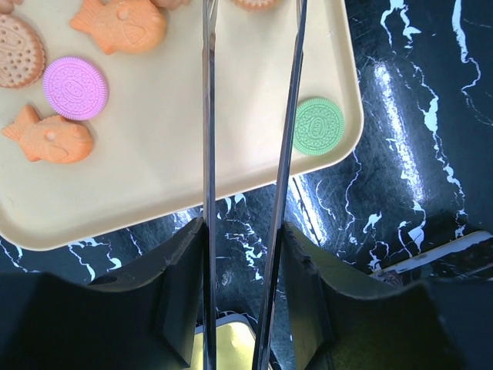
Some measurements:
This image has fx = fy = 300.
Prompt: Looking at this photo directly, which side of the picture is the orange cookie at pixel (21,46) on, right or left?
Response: left

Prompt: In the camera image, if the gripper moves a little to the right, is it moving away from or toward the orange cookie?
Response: away from

